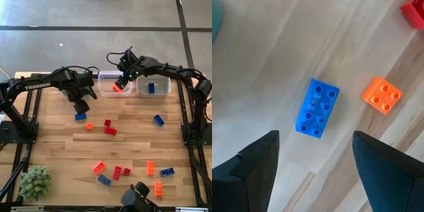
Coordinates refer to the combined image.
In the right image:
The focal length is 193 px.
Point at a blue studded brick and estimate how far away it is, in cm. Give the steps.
Location: (317, 108)
Edge pixels: (306, 134), (326, 83)
Span in the image = √((326 − 306)² + (134 − 83)²) = 55 px
Actual span ≈ 6.4 cm
Depth = focal length × actual span / span in the image = 193 × 6.4 / 55 = 22.5 cm
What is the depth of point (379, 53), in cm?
22.5
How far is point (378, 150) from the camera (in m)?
0.080
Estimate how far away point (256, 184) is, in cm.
6.6
